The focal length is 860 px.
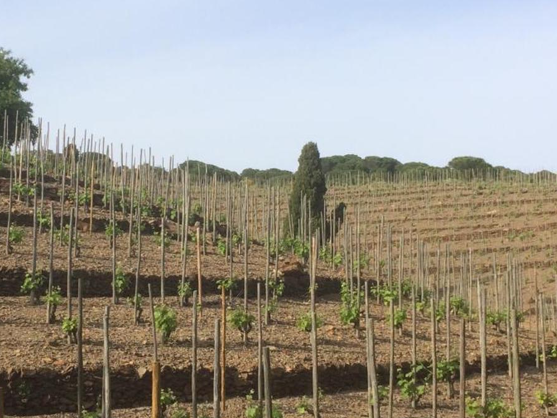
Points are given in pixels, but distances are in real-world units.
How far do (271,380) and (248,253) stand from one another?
6.84 meters

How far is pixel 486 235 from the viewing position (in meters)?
28.7

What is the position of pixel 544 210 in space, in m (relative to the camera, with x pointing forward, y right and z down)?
(31.22, 9.32, 0.04)

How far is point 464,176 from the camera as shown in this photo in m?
43.2

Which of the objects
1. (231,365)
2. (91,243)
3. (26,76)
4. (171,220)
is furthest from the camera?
(26,76)

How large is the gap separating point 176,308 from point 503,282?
867 cm

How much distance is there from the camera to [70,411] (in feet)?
30.7

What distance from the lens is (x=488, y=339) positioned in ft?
47.5

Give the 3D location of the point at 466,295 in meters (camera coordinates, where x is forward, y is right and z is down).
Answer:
(14.03, 2.98, 1.39)

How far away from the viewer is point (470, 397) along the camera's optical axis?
417 inches

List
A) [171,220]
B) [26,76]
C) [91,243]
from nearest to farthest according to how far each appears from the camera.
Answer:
[91,243] < [171,220] < [26,76]

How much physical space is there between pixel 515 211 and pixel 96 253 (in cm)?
1978

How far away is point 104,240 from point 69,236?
1.99 metres

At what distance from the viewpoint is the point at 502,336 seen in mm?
14778

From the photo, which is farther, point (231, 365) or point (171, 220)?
point (171, 220)

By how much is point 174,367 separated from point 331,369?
2.20 meters

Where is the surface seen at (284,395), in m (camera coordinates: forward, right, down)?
(10.76, 0.06, 2.32)

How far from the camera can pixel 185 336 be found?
1185 centimetres

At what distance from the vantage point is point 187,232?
54.5ft

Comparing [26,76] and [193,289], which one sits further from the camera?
[26,76]

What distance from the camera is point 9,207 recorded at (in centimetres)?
1649

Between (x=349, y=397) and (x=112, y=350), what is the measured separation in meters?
2.96

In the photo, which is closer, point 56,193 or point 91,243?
point 91,243
